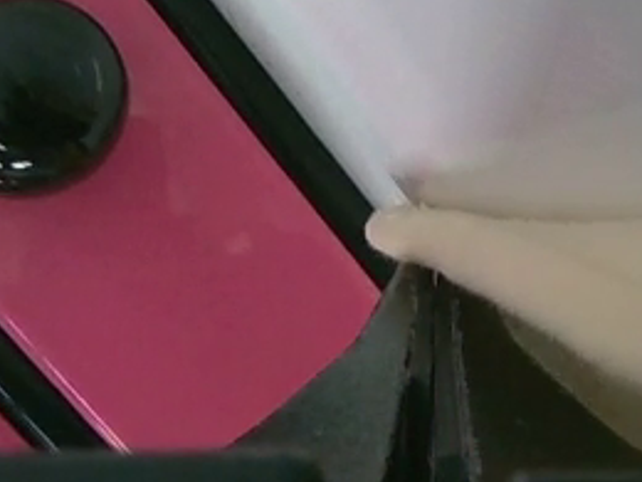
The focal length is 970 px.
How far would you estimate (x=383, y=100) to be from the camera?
127 millimetres

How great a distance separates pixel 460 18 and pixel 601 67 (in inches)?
0.77

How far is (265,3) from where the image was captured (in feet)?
0.465

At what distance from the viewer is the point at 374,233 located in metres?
0.153

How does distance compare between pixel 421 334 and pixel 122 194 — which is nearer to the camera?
pixel 421 334

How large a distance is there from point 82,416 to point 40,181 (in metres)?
0.041

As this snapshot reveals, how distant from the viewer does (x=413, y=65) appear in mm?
110

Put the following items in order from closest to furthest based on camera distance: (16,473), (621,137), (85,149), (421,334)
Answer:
(16,473)
(621,137)
(421,334)
(85,149)

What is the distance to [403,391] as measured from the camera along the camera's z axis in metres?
0.090

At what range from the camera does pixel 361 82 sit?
0.130 m

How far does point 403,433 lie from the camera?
0.082 m

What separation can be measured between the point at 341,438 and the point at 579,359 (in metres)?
0.031

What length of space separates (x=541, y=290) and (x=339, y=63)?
0.153 feet

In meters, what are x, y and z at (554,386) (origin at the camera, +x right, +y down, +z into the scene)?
(0.022, 0.014, 0.090)

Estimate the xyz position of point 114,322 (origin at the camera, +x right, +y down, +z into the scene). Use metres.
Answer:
(-0.033, 0.013, 0.164)

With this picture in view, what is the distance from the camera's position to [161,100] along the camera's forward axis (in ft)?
0.534

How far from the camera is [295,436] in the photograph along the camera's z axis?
0.267 feet

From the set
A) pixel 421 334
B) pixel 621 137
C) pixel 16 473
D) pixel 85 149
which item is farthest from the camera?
pixel 85 149

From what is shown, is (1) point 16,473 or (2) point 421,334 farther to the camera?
(2) point 421,334

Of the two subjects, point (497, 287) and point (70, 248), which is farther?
point (70, 248)

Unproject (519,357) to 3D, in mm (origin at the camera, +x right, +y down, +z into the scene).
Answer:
(20, 12, 97)

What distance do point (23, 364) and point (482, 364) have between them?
0.090 metres
